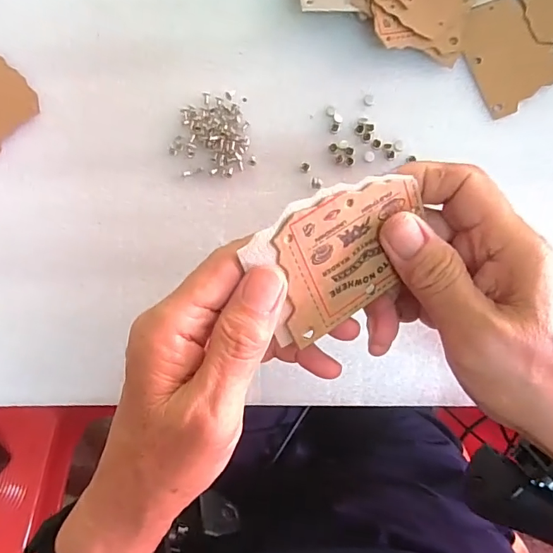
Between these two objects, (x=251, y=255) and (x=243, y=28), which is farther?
(x=243, y=28)

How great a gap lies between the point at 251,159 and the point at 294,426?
244mm

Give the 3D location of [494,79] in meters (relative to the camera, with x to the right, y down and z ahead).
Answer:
(0.145, -0.131, 0.325)

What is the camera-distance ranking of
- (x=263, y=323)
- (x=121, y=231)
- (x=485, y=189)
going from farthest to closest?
1. (x=121, y=231)
2. (x=485, y=189)
3. (x=263, y=323)

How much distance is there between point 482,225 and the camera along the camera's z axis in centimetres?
19.5

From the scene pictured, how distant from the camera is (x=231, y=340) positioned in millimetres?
169

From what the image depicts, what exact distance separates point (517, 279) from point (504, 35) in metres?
0.226

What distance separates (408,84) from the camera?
0.323 meters

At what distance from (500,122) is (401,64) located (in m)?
0.077

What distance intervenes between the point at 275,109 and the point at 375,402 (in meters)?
0.208

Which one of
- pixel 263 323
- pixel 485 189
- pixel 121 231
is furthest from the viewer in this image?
pixel 121 231

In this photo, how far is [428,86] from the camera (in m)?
0.324

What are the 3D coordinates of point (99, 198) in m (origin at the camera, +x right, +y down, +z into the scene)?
(-0.123, -0.053, 0.313)

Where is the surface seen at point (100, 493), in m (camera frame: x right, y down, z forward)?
(-0.075, 0.092, 0.180)

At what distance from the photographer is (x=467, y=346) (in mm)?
184

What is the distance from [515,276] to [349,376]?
0.420ft

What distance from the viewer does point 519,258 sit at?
0.607 feet

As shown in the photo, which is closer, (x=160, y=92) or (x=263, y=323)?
(x=263, y=323)

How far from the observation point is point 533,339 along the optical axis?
0.178 metres

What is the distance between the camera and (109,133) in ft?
1.061

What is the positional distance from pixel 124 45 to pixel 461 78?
23.6 centimetres

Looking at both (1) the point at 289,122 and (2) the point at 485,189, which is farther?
(1) the point at 289,122

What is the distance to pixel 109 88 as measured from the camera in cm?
32.8
